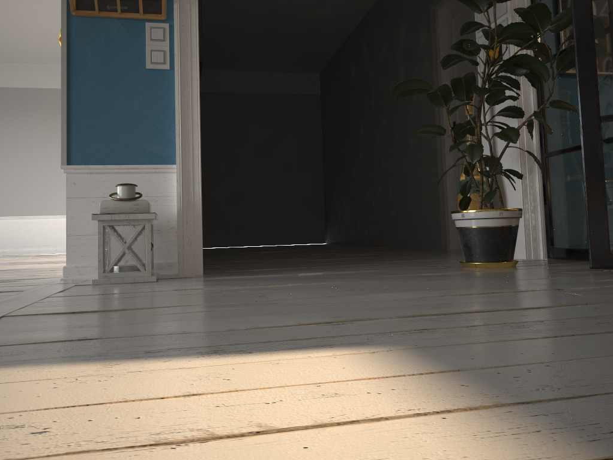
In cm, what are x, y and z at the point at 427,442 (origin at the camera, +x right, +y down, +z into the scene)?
(12, 21, 54)

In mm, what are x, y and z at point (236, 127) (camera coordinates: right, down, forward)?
(-1183, -1739, 8928)

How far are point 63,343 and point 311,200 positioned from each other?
26.7 ft

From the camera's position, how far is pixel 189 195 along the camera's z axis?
9.37 ft

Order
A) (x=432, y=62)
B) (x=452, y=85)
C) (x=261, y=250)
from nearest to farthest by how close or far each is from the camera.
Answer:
1. (x=452, y=85)
2. (x=432, y=62)
3. (x=261, y=250)

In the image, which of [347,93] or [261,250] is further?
[347,93]

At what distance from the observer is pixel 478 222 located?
8.74 feet

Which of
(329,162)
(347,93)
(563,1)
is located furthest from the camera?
(329,162)

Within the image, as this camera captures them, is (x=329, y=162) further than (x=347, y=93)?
Yes

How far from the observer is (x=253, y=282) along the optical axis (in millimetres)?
2328

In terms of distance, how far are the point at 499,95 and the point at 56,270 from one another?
3.08 m

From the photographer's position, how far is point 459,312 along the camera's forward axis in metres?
1.32

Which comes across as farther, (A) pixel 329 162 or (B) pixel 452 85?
(A) pixel 329 162

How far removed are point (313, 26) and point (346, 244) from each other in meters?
3.15

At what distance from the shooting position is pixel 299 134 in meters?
9.15

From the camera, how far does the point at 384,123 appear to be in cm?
622

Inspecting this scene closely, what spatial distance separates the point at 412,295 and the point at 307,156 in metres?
7.66

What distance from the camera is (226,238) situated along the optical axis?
888 cm

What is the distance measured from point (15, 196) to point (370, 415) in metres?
8.89

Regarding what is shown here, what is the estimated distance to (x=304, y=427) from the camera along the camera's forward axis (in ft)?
1.94

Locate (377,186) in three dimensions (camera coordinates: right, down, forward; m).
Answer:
(0.88, -0.54, 6.53)

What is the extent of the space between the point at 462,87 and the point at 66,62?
6.92 feet

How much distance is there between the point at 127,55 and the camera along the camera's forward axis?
2.83 meters
